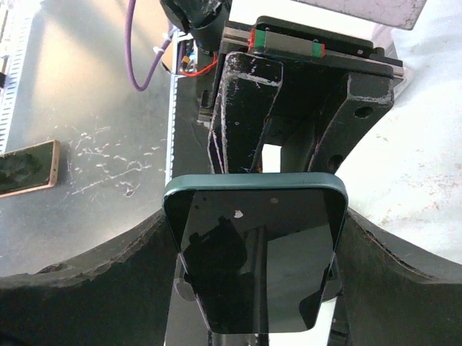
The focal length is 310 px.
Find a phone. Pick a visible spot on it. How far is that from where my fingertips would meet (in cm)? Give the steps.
Where the fingertips would meet: pixel (257, 210), depth ~ 14.9 cm
Phone: pixel (257, 223), depth ~ 12.2 cm
Ahead = object depth - fingertip depth = 12.2 - 14.9 = -2.7 cm
Right of the fingertips ~ 0.0 cm
Down from the fingertips ~ 0.2 cm
Straight-line distance = sqrt(ahead**2 + right**2 + down**2) = sqrt((-2.7)**2 + 0.0**2 + 0.2**2) = 2.7 cm
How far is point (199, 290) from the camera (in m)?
0.15
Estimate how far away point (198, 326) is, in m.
0.38
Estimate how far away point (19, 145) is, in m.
0.55
